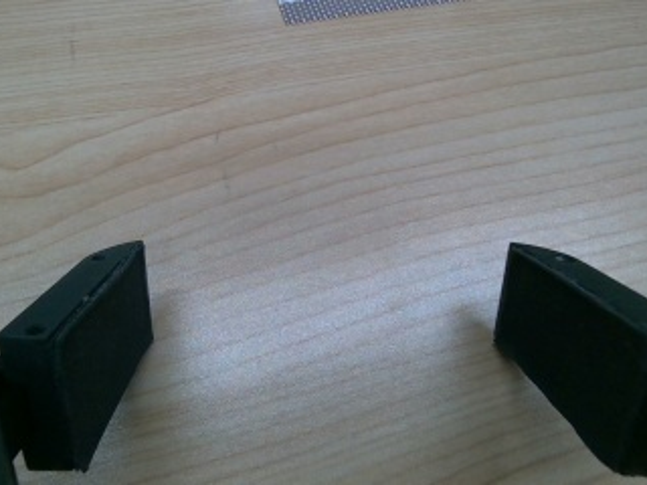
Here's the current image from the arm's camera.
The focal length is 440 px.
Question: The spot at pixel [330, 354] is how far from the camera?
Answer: Depth: 104 mm.

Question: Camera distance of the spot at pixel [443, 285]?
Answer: The depth is 114 mm.

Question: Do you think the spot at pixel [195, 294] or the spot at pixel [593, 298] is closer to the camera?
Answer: I'd say the spot at pixel [593, 298].

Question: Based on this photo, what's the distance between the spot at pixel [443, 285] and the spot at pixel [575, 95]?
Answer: 84 mm or so.

